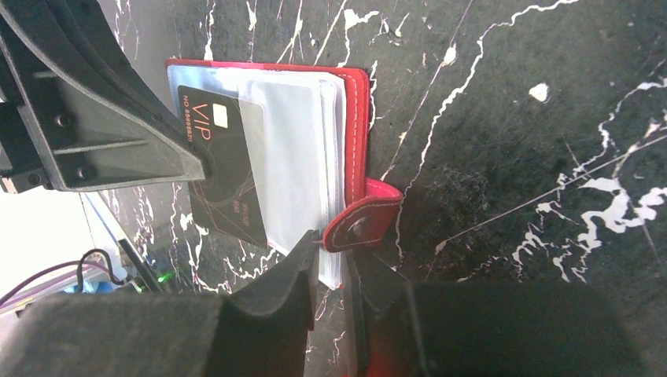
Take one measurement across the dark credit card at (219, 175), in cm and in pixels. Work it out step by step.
True size ≈ 8.6 cm
Edges: (202, 91), (231, 235)
Size in the image = sqrt((231 - 202)^2 + (235 - 91)^2) = 147 px
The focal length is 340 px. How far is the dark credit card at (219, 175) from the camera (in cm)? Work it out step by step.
Depth = focal length * true size / size in the image = 340 * 8.6 / 147 = 19.9 cm
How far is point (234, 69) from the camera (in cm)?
16.9
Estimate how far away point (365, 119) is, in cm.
12.6
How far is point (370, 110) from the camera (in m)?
0.126
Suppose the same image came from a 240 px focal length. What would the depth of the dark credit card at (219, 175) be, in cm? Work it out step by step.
Depth = focal length * true size / size in the image = 240 * 8.6 / 147 = 14.0 cm
